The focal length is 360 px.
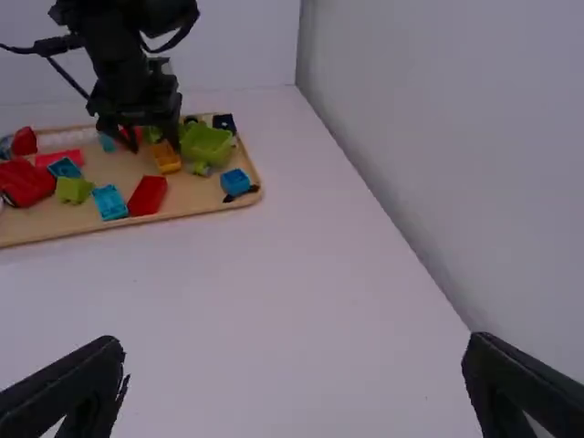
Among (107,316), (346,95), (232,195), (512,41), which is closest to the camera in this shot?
(512,41)

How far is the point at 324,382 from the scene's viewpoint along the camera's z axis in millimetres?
341

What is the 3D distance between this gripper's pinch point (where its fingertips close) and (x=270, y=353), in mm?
281

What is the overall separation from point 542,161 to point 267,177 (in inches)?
14.30

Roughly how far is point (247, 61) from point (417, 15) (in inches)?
16.64

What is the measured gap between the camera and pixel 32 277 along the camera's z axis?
39.9cm

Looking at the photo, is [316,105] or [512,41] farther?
[316,105]

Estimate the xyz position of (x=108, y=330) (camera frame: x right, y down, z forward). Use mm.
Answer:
(-189, 110, 362)

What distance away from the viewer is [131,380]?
1.079 ft

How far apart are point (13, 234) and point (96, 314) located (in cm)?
17.1

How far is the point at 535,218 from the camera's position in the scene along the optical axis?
33.0 centimetres

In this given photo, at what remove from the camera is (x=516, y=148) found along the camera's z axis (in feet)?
1.108

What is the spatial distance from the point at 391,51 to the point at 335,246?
284mm

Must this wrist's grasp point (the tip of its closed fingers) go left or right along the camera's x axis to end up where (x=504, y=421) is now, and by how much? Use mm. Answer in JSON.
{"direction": "right", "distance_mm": 47}

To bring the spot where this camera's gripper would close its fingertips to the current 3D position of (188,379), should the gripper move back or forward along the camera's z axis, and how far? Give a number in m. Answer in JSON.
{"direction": "forward", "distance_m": 0.239}

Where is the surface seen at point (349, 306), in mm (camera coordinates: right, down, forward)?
(64, 94, 406)

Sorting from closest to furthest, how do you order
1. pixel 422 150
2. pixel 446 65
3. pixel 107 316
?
pixel 107 316
pixel 446 65
pixel 422 150

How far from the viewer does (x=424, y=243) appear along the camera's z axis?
0.491 meters

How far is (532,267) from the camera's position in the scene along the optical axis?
1.119ft

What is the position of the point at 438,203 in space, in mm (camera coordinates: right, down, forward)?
(185, -25, 455)

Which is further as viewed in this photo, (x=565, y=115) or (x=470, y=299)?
(x=470, y=299)

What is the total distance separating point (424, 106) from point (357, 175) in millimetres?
167

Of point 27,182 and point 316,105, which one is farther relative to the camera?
point 316,105

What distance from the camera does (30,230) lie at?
44.5 cm

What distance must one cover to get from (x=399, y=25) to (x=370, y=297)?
35.7 centimetres

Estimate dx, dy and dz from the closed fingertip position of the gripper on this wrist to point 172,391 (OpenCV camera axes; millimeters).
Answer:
(-111, 119, 230)

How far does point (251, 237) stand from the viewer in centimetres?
47.0
